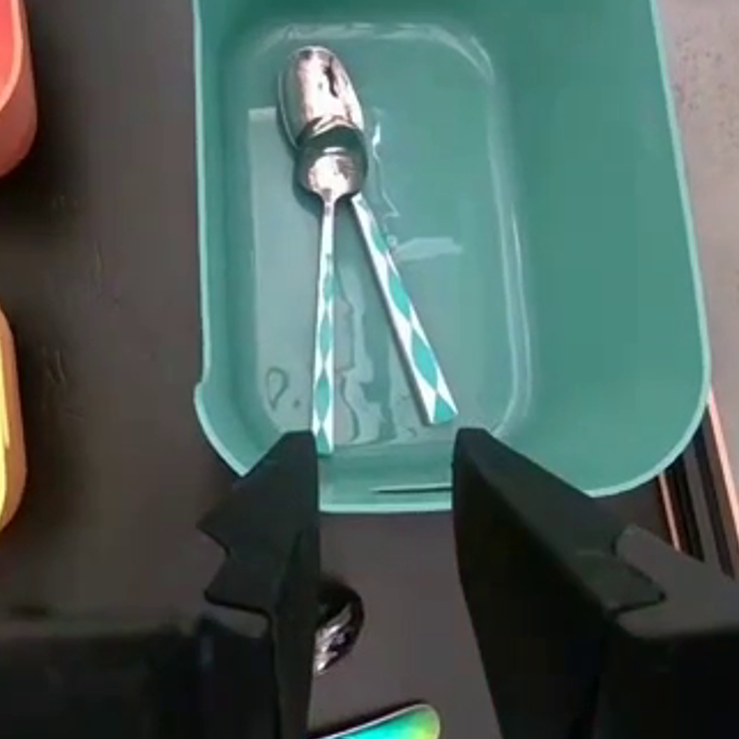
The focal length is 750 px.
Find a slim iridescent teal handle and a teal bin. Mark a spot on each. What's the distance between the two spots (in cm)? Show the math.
Slim iridescent teal handle: at (431, 390), depth ~ 37.5 cm
Teal bin: at (493, 33), depth ~ 40.8 cm
Gap in the image plane ~ 19.7 cm
Depth gap = 40.8 - 37.5 = 3.3 cm
Distance = sqrt(gap in the image plane**2 + depth gap**2) = sqrt(19.7**2 + 3.3**2) = 20.0 cm
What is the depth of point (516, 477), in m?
0.09
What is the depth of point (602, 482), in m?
0.27
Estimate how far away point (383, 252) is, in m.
0.38
